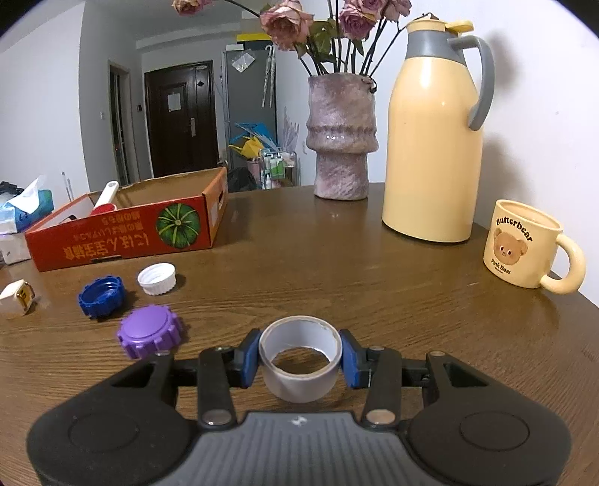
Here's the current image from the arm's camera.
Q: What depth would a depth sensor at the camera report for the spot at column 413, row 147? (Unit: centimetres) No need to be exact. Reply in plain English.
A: It's about 30 centimeters away.
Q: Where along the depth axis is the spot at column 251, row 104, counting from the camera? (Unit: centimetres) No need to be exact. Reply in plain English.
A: Around 253 centimeters.
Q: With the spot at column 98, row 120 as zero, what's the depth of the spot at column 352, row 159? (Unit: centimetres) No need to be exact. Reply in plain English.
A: -164 centimeters, approximately.
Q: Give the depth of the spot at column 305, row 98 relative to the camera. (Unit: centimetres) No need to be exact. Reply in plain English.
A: Its depth is about 156 centimeters.
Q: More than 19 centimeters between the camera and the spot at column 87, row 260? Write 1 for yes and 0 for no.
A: 1
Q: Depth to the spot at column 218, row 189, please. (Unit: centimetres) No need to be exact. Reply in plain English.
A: The camera is 39 centimeters from the spot at column 218, row 189.
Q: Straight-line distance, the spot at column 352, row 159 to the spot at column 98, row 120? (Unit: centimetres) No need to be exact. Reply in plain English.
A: About 317 centimeters.
